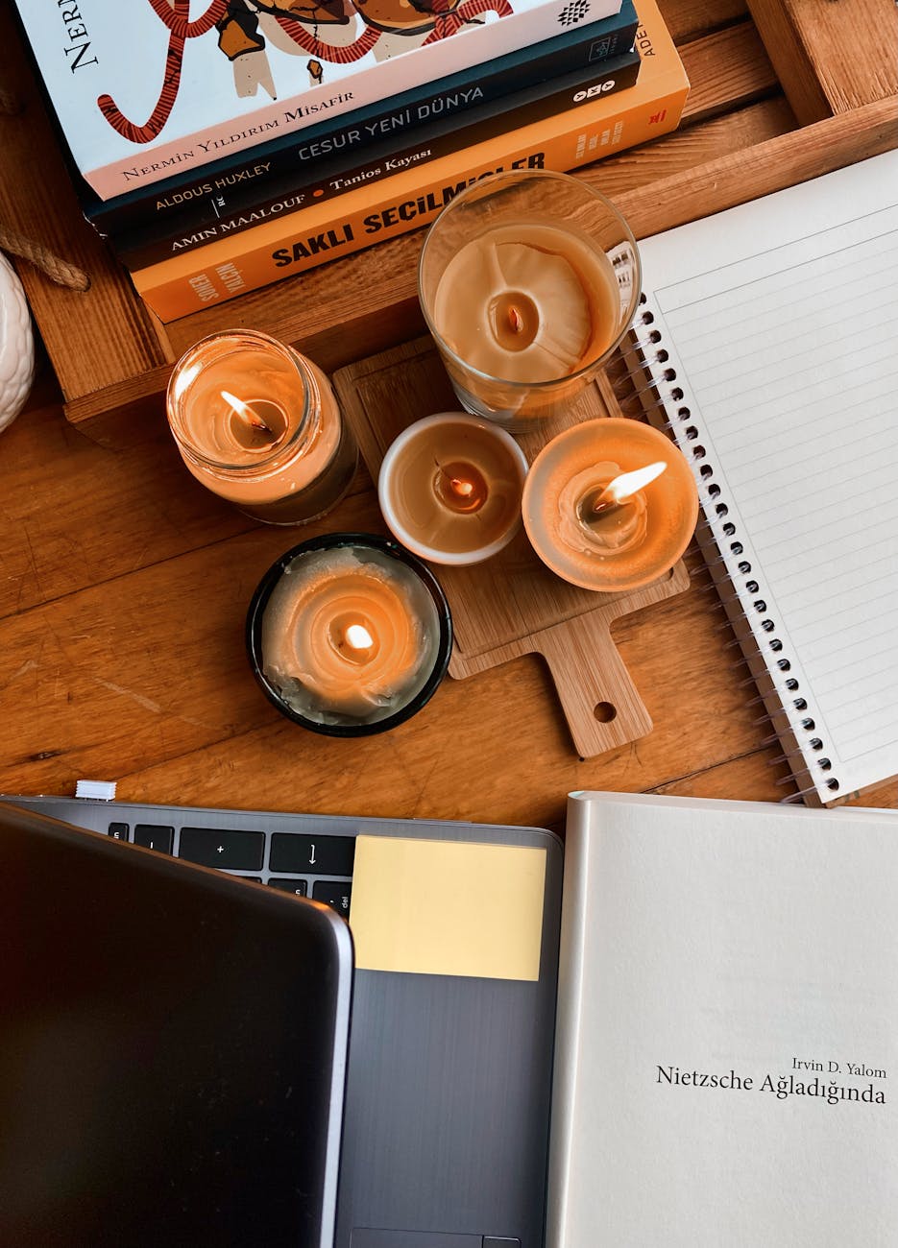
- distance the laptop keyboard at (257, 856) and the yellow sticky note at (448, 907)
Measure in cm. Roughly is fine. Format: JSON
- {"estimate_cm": 8}
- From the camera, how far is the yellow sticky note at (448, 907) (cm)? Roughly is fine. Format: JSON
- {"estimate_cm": 49}
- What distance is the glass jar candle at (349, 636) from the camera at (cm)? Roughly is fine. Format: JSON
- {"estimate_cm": 49}
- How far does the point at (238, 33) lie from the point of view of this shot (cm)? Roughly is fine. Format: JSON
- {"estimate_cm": 44}
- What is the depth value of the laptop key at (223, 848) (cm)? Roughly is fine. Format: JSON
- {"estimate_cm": 50}
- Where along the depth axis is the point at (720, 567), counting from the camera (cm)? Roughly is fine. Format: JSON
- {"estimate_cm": 51}
